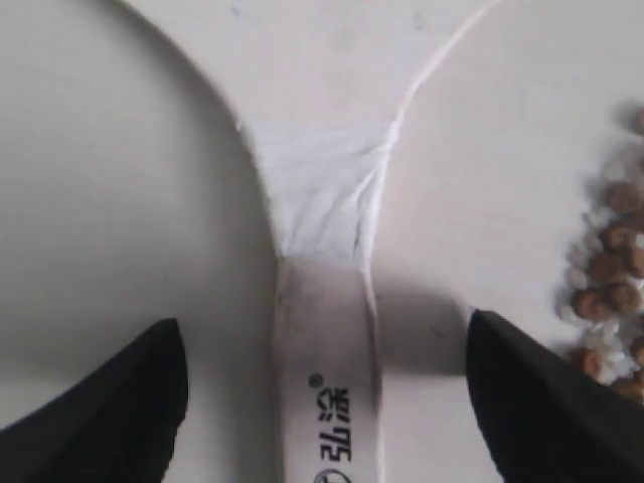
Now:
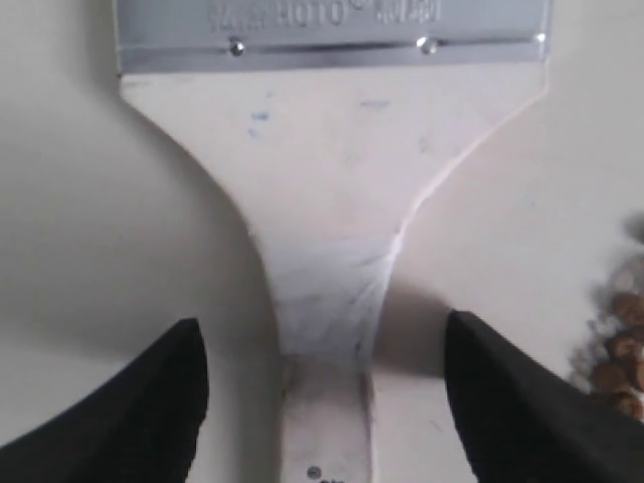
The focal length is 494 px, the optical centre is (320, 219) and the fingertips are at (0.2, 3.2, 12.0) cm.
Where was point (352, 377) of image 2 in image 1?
[352, 277]
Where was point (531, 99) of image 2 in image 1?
out of view
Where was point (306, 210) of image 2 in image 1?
[297, 96]
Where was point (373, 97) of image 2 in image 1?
out of view
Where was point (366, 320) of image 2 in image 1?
[365, 213]
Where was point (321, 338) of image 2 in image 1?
[318, 234]
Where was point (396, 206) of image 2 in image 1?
[392, 92]
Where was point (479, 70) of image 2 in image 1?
out of view
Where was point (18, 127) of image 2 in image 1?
out of view
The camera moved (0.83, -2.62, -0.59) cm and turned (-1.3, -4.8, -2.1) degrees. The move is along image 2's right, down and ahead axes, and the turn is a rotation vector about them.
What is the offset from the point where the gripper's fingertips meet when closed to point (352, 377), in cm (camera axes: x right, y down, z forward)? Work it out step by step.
Same point in image 1: (352, 277)
Lens distortion: small
Corrected for the turn = (352, 277) rotated by (1.3, 4.8, 2.1) degrees = (392, 268)
Disparity in y = 268 - 377 = -109 px
Pixels from centre = 268 - 219 = 49 px
Depth = (focal length × move down - pixels from centre × move ahead) / disparity = (494 × (-2.62) - 49 × (-0.59)) / (-109) = (-1294.28 - (-28.91)) / (-109) = -1265.37 / (-109) = 11.6 cm
Right of the camera = (x - centre x) × depth / focal length = (352 - 320) × 11.6 / 494 = 0.8 cm
Down from the camera = (y - centre y) × depth / focal length = (377 - 219) × 11.6 / 494 = 3.7 cm
Offset = (right, down, depth) - fingertips = (0.8, 3.7, 11.6) - (0.2, 3.2, 12.0) = (0.6, 0.5, -0.4) cm
Would the fingertips close on that exact spot? yes
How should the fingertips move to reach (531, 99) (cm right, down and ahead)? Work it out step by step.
Same point in image 1: out of view, so can't triangulate
Depth ≈ 10.6 cm
Right of the camera = (x - centre x) × depth / focal length = (531 - 320) × 10.6 / 494 = 4.5 cm
Down from the camera = (y - centre y) × depth / focal length = (99 - 219) × 10.6 / 494 = -2.6 cm
Offset = (right, down, depth) - fingertips = (4.5, -2.6, 10.6) - (0.2, 3.2, 12.0) = (4.3, -5.8, -1.4) cm
Would the fingertips close on that exact spot? no
